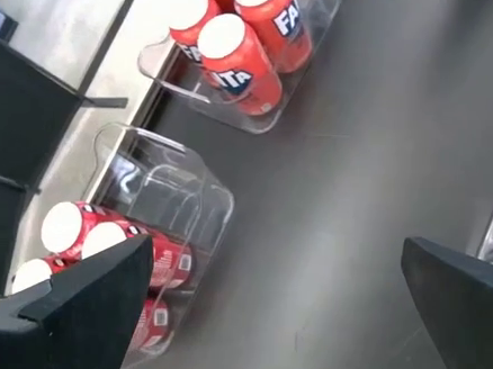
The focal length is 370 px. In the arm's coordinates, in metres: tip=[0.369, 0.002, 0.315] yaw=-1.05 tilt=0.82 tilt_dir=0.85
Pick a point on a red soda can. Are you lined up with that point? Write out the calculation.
Red soda can: pixel (35, 271)
Where the gripper would land if lowered vertically: (356, 321)
Gap right in the picture ~ -0.313 m
Gap up in the picture ~ 0.051 m
Picture right, in the arm's axes = (cos(yaw), sin(yaw)) = (cos(-1.05), sin(-1.05)) = (0.498, -0.867)
Picture up, in the arm's axes = (-sin(yaw), cos(yaw)) = (0.867, 0.498)
Move = gap right * picture right + gap up * picture up = -0.313 * (0.498, -0.867) + 0.051 * (0.867, 0.498) = (-0.112, 0.297) m
Target = tip + move = (0.369, 0.002) + (-0.112, 0.297) = (0.257, 0.299) m
Distance to move = sqrt((-0.112)**2 + 0.297**2) = 0.317 m
Lined up (within 0.02 m)? 0.317 >= 0.02, so no
